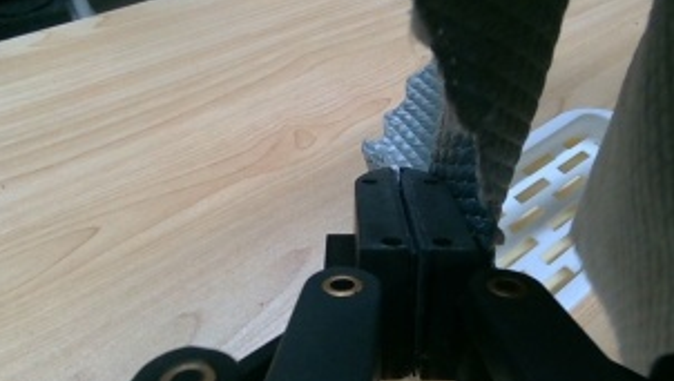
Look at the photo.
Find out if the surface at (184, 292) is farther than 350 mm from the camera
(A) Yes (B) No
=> B
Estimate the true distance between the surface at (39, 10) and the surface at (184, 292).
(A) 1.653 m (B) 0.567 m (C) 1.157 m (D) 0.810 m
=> A
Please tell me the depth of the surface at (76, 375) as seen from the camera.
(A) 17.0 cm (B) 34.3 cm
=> A
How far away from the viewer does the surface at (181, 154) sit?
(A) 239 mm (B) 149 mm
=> A
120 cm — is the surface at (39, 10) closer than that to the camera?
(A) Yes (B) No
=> B
